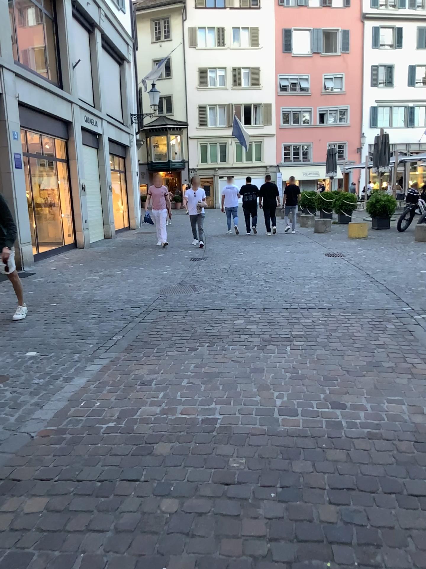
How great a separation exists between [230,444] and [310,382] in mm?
957

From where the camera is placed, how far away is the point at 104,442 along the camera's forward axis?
8.27 ft

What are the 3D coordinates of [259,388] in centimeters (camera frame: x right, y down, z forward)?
(31, 73, 310)

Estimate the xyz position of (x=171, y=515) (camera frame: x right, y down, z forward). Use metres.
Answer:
(-0.17, 0.95, 1.90)

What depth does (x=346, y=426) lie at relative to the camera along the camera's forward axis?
8.34ft

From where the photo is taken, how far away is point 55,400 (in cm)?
314

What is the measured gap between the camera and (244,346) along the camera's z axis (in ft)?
13.1

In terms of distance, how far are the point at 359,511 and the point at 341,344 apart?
2.17 meters

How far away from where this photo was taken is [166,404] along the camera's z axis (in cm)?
294

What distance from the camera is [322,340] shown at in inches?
161

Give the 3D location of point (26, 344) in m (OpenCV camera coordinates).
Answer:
(-1.72, 0.61, 4.36)

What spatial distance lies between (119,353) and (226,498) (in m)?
2.22

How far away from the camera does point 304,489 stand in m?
2.02

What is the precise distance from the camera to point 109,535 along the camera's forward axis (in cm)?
180

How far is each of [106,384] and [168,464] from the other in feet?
4.02

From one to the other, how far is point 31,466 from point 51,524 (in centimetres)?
52

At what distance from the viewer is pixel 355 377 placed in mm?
3223
